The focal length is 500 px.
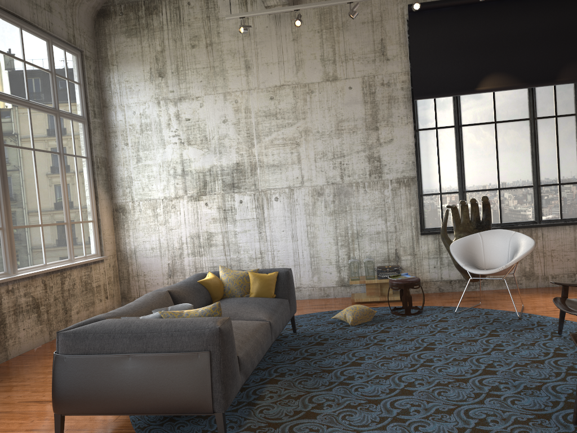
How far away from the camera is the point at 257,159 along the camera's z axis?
826 cm

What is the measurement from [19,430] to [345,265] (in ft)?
17.5

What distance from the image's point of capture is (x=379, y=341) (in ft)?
18.1

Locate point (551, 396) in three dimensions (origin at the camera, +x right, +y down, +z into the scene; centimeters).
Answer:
(196, 122, 372)

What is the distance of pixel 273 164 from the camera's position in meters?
8.22

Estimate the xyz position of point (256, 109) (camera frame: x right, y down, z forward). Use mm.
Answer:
(-523, -2020, 8208)

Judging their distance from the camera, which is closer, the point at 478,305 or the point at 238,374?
the point at 238,374

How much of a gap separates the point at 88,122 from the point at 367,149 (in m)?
4.58

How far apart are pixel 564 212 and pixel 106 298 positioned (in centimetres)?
745

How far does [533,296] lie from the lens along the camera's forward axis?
282 inches

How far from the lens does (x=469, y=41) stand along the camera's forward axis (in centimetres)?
764

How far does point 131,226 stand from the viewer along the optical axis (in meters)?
8.66

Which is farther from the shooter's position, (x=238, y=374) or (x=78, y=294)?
(x=78, y=294)

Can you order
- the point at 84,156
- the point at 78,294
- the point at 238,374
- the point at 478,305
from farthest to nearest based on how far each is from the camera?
1. the point at 84,156
2. the point at 78,294
3. the point at 478,305
4. the point at 238,374

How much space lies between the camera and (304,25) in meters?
8.01

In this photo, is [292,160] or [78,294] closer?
[78,294]

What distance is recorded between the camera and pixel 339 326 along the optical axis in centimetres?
629

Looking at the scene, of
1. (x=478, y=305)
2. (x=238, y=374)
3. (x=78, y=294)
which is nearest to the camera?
(x=238, y=374)

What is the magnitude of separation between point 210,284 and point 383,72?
14.9 feet

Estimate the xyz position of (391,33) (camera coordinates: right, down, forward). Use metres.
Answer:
(1.61, -3.12, 7.82)

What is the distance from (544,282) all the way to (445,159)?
2426mm

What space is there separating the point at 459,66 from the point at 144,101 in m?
5.15

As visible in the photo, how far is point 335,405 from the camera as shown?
387 centimetres
